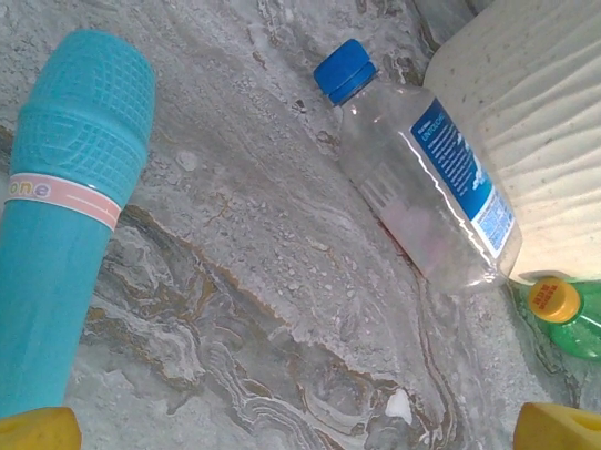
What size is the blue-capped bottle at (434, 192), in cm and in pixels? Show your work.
Physical span ≈ 15.9 cm
Endpoints: (329, 55), (501, 281)
Apparent span = √((501 - 329)² + (281 - 55)²) = 284 px
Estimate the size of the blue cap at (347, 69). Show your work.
Physical span ≈ 3.0 cm
Endpoints: (322, 90), (367, 53)
Apparent span = √((367 - 322)² + (90 - 53)²) = 58 px
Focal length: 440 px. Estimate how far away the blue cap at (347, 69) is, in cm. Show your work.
Distance = focal length × physical span / apparent span = 440 × 3.0 / 58 = 22.8 cm
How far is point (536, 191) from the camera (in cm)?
25.8
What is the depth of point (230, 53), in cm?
23.7
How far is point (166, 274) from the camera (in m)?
0.194
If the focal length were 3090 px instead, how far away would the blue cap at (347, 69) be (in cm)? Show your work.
Distance = focal length × physical span / apparent span = 3090 × 3.0 / 58 = 159.8 cm
